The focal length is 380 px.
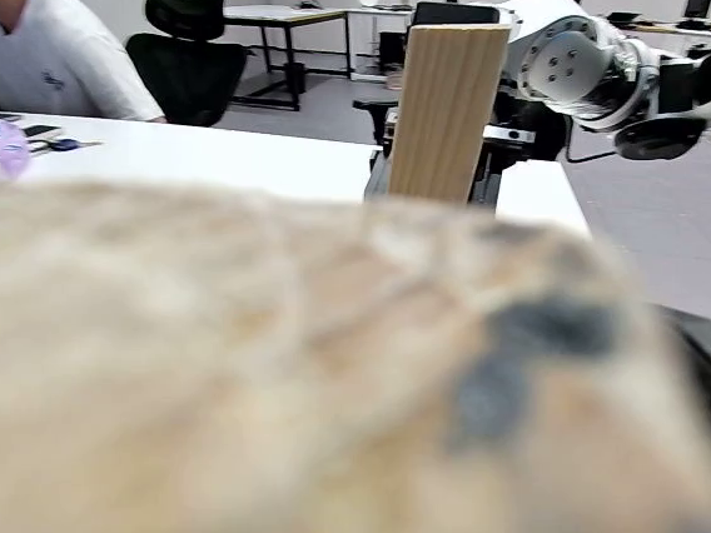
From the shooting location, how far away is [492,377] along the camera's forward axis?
76 mm

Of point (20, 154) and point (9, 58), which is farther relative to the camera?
point (9, 58)

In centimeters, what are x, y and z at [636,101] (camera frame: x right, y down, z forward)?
(23.0, -13.5, 29.9)

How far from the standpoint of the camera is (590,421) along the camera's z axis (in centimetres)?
6.6

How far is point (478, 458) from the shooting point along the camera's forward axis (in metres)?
0.06

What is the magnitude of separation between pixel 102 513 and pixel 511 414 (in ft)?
0.27

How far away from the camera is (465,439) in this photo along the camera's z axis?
6.7 cm

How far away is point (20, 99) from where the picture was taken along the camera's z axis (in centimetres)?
89.3

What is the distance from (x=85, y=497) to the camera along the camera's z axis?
3.10 inches

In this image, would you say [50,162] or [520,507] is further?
[50,162]

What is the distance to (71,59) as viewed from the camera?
863mm

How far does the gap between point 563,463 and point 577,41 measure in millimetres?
305

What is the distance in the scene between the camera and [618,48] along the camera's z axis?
281mm

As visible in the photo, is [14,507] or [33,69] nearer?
[14,507]

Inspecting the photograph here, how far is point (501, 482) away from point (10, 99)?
1.22 metres

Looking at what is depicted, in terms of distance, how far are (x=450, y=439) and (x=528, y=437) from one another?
0.01 metres

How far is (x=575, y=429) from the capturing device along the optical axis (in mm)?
65

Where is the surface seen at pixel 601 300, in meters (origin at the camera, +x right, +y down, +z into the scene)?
(0.060, 0.008, 0.088)

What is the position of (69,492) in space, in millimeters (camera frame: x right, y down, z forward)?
(-58, 46, 80)

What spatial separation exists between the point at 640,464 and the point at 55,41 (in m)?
1.16

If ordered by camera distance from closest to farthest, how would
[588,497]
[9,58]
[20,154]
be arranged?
[588,497], [20,154], [9,58]

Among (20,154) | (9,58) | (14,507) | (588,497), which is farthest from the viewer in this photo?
(9,58)

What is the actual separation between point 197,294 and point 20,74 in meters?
1.10
